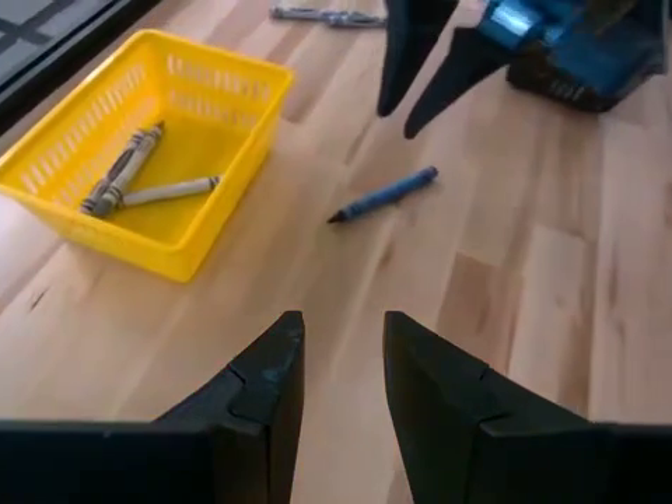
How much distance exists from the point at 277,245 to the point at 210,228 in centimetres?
4.7

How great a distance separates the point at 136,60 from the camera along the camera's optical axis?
292mm

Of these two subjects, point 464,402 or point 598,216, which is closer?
point 464,402

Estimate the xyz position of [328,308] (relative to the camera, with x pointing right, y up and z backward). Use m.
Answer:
(-0.005, -0.033, -0.263)

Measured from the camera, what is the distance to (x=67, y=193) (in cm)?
26.2

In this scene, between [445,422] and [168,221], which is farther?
[168,221]

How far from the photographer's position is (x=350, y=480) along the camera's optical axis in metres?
0.21

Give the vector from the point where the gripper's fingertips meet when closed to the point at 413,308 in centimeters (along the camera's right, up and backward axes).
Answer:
(4.2, -1.3, -16.0)

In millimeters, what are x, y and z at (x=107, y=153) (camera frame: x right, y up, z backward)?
(-149, 64, -286)

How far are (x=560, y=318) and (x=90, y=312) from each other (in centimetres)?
27.3

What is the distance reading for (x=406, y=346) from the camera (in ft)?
0.28

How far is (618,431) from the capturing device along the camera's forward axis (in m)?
0.04

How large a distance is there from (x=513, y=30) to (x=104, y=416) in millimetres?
268

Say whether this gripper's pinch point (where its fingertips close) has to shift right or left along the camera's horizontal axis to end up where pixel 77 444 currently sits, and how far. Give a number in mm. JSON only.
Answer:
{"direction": "left", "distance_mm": 22}

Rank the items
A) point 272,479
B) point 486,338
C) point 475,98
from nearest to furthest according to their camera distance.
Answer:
point 272,479, point 486,338, point 475,98

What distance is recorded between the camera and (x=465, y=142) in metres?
0.36

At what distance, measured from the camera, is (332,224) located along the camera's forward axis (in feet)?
0.97

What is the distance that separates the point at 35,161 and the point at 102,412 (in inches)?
5.50

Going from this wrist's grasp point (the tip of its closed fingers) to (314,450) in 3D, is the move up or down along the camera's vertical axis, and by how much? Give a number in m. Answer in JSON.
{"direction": "down", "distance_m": 0.077}

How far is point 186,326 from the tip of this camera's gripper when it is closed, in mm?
162

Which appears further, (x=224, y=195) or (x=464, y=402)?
(x=224, y=195)

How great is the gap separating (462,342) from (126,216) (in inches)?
8.49

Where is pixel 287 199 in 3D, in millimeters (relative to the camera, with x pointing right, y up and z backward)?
(-33, 35, -303)

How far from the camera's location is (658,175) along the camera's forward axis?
361 millimetres

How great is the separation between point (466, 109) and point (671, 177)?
16.2 centimetres

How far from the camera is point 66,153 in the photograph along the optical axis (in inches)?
10.06

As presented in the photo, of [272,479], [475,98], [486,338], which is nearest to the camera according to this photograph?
[272,479]
